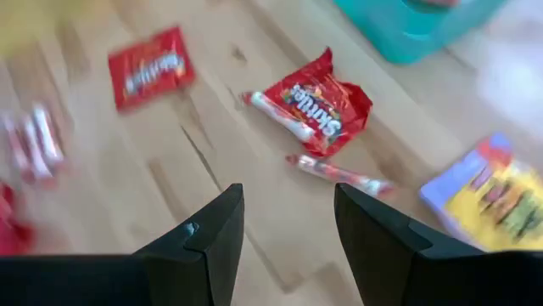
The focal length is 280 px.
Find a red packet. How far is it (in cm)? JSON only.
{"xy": [321, 101], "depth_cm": 22.5}
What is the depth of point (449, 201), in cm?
19.3
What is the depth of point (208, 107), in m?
0.25
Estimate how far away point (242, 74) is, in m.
0.26
